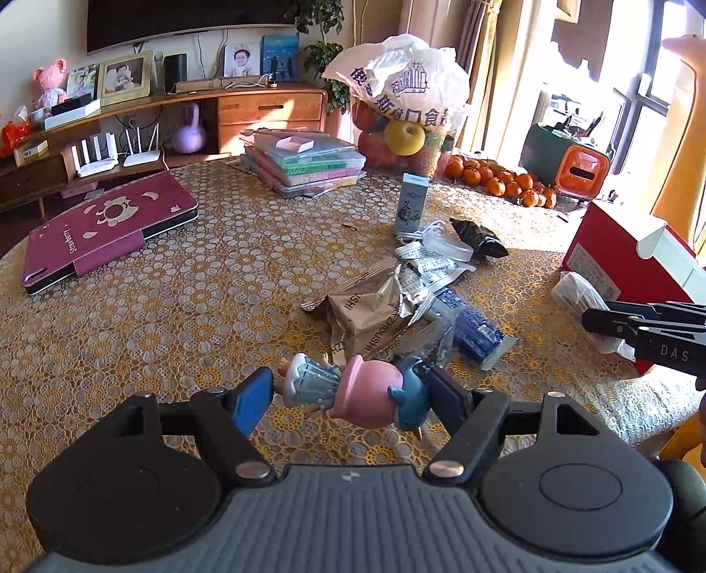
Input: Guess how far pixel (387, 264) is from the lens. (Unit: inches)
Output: about 13.2 in
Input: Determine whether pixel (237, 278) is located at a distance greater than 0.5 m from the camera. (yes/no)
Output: no
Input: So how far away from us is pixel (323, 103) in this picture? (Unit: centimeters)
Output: about 140.4 cm
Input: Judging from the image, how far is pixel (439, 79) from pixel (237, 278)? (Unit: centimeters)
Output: about 40.8 cm
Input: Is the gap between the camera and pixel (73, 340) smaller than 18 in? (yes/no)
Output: yes
